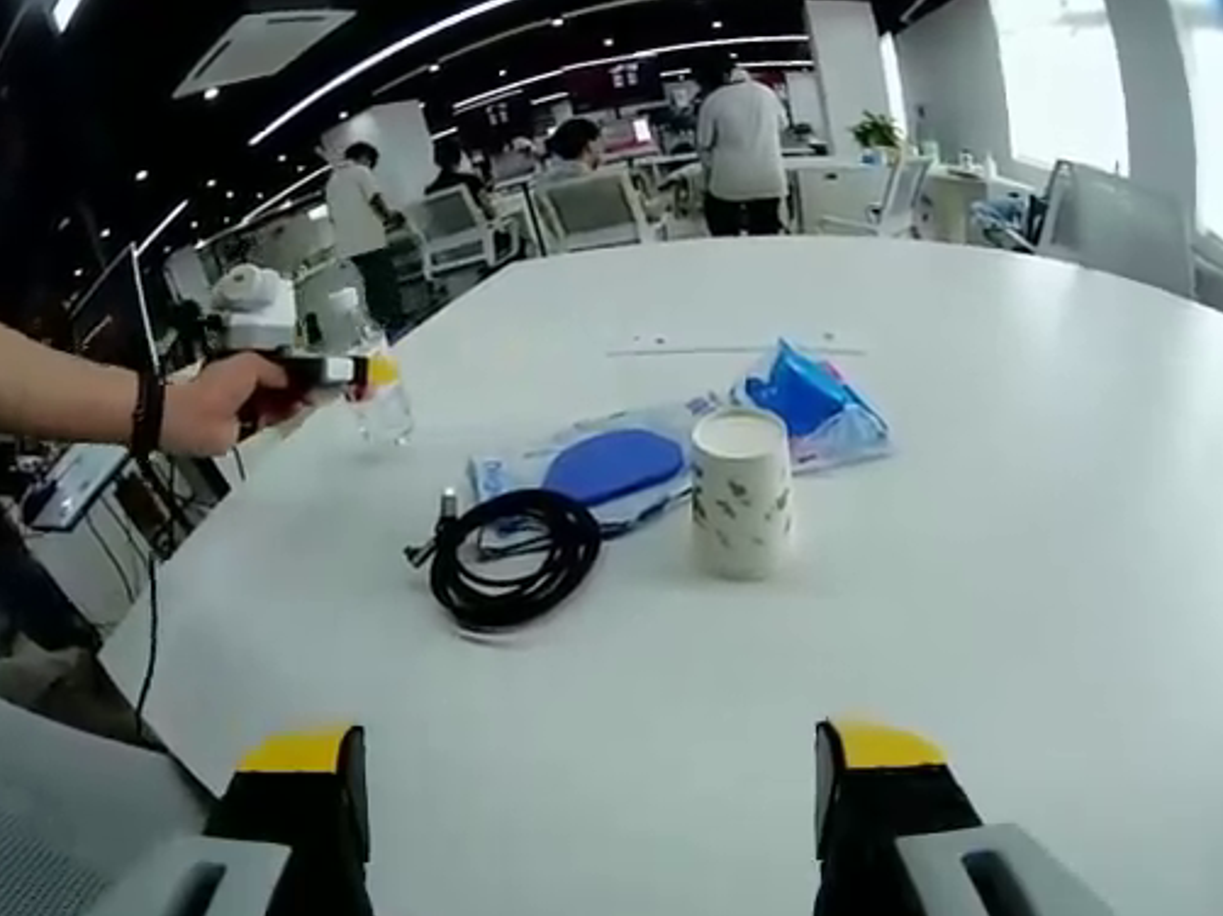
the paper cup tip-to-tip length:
9.7 cm.
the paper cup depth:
25.7 cm.
